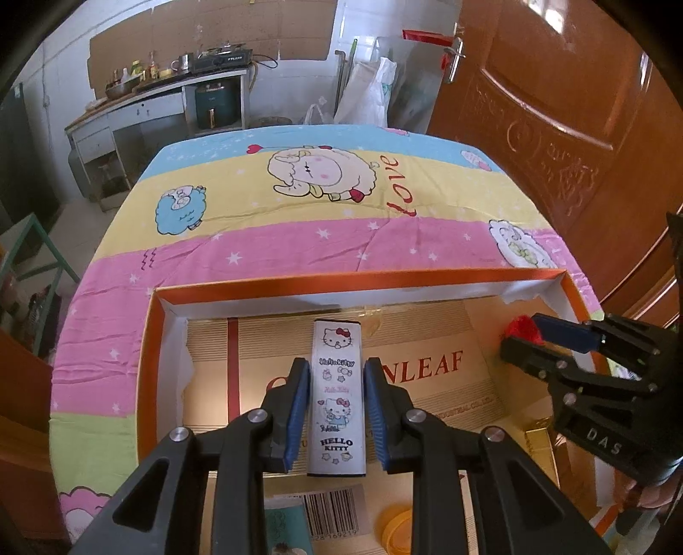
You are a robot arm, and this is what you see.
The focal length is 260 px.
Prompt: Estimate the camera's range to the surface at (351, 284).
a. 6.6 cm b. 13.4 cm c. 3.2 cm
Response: b.

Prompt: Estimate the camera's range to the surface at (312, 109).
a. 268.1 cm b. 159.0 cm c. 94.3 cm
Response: c.

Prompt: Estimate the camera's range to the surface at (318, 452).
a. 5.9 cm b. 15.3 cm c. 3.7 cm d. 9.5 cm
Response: d.

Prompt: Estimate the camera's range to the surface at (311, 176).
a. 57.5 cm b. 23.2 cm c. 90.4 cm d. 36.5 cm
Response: b.

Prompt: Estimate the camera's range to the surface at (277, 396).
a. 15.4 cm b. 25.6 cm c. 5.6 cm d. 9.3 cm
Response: d.

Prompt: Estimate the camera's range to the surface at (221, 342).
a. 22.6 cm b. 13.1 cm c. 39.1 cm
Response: b.

